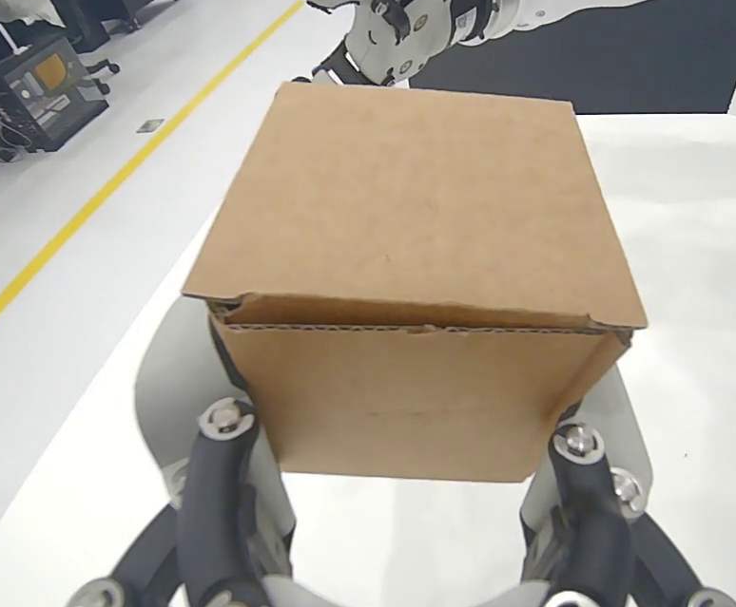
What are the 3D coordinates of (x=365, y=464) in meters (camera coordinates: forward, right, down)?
(0.125, -0.001, 0.045)

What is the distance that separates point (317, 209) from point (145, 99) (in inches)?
126.15

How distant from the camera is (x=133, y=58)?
11.153 feet

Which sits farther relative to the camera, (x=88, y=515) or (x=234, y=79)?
(x=234, y=79)

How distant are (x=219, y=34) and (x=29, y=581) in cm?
370.4

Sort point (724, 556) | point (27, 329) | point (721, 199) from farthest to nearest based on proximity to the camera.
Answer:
point (27, 329), point (721, 199), point (724, 556)

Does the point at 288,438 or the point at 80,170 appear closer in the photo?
the point at 288,438

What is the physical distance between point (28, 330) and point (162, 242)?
53.1cm

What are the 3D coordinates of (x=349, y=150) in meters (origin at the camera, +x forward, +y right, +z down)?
(0.106, -0.004, -0.035)

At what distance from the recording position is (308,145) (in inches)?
4.24

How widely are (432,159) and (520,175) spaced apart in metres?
0.02

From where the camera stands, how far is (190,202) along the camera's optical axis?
188.6 centimetres

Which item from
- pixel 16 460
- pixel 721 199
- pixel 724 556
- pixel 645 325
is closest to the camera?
pixel 645 325

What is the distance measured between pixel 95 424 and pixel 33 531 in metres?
0.09

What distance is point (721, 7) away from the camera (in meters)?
0.80

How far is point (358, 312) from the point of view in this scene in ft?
0.27

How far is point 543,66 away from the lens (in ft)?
3.25

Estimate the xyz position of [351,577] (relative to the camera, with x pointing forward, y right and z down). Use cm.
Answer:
(26.8, -1.1, 16.7)

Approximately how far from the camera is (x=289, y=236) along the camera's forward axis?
0.09m

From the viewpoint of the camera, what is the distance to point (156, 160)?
2.21m

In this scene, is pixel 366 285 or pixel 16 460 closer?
pixel 366 285

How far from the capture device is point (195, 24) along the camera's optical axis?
362.2 cm
